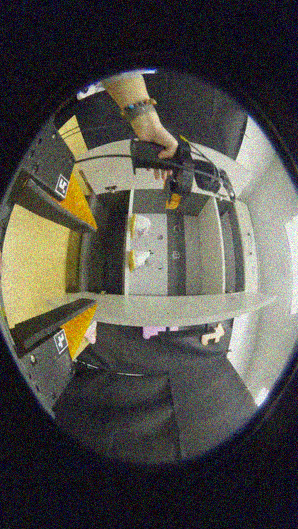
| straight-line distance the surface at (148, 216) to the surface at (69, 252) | 56.1cm. |
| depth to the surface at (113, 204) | 63.4cm. |
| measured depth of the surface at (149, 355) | 91.2cm. |
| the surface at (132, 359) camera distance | 90.6cm. |
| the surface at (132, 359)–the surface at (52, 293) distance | 91.0cm. |
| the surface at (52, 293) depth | 38.3cm. |
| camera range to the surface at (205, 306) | 29.3cm. |
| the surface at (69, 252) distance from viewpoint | 51.5cm. |
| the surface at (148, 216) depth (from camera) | 79.1cm. |
